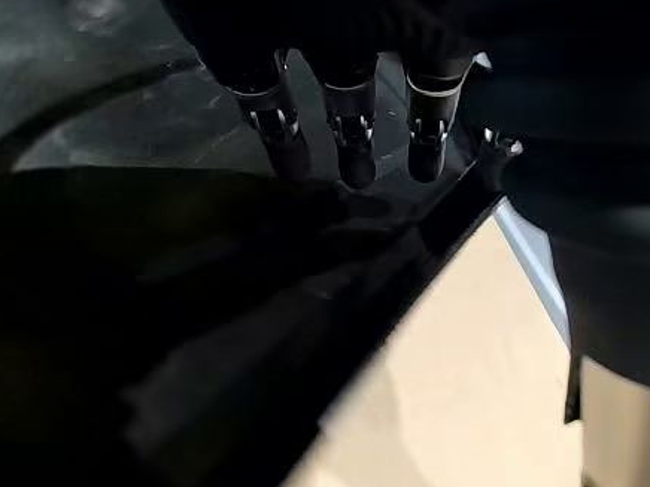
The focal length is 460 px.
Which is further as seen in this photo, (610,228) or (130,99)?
(130,99)

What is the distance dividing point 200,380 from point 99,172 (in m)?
0.081

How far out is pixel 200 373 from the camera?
15.0 centimetres

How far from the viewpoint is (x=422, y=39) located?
0.076 meters

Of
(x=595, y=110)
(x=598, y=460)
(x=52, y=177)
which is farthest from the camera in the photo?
(x=52, y=177)

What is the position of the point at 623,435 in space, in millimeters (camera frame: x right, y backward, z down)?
(45, -63, 29)

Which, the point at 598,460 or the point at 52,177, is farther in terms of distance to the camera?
the point at 52,177

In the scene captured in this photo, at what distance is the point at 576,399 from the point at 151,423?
11.8 centimetres

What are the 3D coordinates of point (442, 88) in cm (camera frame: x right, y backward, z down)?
(3.2, -12.5, -4.1)

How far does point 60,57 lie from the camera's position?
0.600 ft

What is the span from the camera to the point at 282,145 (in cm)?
14.8

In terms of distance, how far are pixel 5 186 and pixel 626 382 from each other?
18.0 centimetres

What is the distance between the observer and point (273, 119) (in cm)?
14.1

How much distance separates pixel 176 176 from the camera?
18.0 centimetres

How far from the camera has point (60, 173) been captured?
170 millimetres

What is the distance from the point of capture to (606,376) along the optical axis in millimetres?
63

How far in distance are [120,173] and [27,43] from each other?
2.12 inches

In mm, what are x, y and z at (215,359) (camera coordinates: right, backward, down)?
(-34, -152, 37)

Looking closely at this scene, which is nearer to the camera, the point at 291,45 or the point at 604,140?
the point at 604,140

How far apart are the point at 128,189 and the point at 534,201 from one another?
0.147 metres

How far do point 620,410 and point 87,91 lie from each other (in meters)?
0.191

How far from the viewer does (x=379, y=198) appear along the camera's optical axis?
0.190 m

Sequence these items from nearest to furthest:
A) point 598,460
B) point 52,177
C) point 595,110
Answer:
point 595,110
point 598,460
point 52,177
